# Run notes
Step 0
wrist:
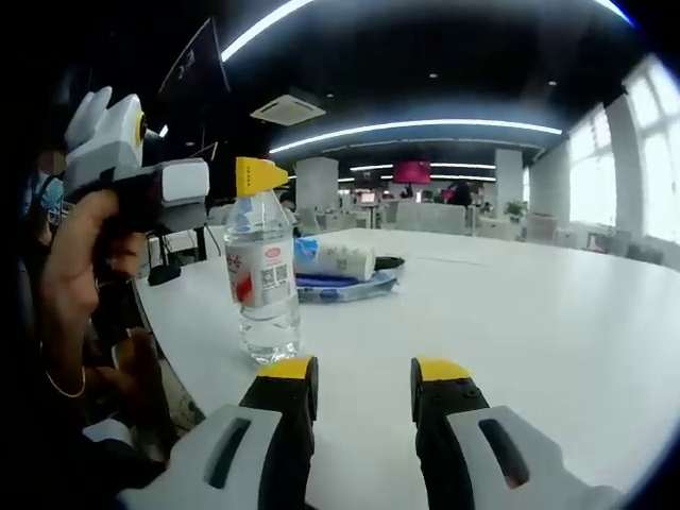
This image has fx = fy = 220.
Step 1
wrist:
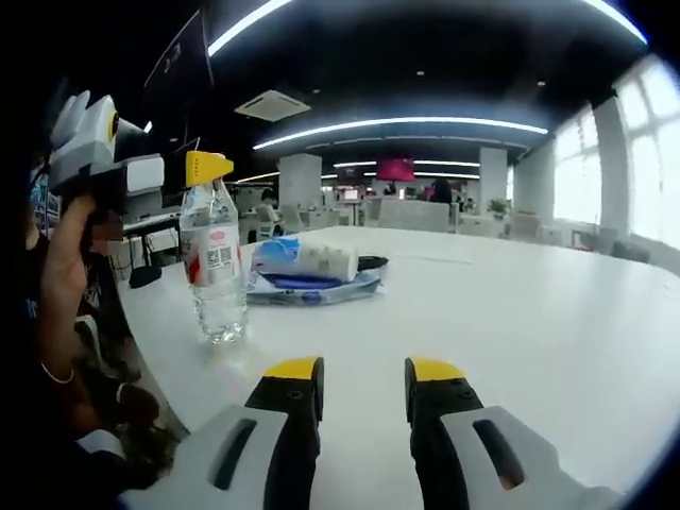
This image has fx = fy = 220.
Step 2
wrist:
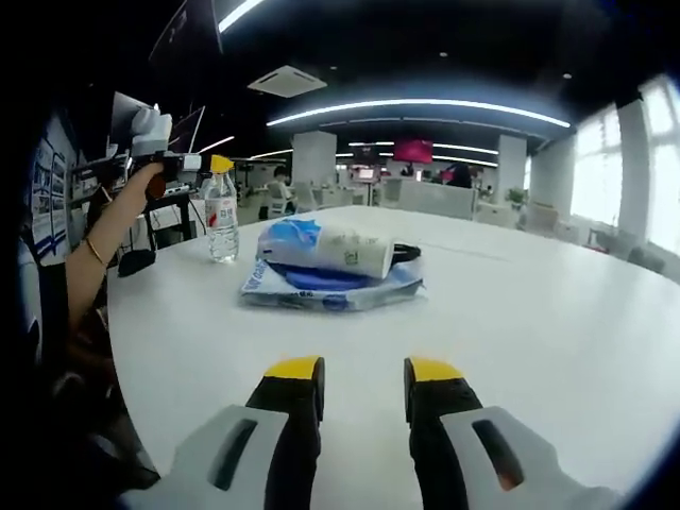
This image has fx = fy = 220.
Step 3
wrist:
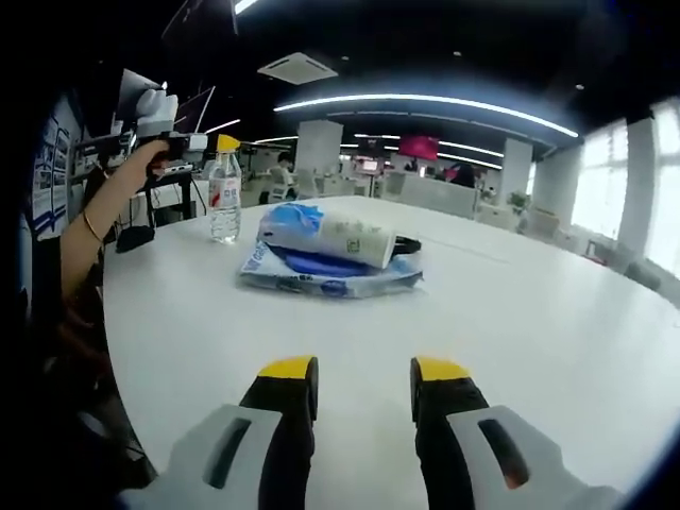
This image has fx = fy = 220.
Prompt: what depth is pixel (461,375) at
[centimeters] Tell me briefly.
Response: About 8 cm.

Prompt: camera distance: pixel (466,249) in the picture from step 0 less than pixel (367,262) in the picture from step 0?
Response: No

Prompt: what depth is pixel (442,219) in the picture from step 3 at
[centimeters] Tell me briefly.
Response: The camera is 85 cm from pixel (442,219) in the picture from step 3.

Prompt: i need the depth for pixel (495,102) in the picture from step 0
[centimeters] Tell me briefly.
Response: Around 247 cm.

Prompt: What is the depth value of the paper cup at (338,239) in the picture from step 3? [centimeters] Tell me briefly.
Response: I'd estimate 26 cm.

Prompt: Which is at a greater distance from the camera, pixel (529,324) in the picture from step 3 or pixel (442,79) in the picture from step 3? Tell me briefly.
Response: Pixel (442,79) in the picture from step 3 sits farther back.

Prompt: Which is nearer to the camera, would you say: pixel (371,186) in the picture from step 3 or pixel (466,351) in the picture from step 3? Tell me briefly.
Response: Pixel (466,351) in the picture from step 3 is nearer.

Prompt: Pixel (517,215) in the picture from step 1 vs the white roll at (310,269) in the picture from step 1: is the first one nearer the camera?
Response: No

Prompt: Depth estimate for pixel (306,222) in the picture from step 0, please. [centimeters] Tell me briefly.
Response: It's about 337 cm away.

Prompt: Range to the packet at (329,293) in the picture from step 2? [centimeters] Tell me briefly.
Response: The packet at (329,293) in the picture from step 2 sits about 23 cm away.

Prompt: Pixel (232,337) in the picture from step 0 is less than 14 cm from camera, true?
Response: No

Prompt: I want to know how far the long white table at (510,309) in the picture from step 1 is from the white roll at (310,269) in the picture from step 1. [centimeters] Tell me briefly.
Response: It comes to 32 cm.

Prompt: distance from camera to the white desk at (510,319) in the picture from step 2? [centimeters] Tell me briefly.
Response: About 23 cm.

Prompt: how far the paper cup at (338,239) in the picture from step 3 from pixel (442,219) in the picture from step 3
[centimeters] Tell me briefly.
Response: roughly 70 cm

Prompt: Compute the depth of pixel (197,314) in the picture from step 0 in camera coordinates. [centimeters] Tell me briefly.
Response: Depth: 26 cm.

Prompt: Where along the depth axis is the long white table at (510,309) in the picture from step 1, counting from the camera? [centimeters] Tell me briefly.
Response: I'd say 29 cm.

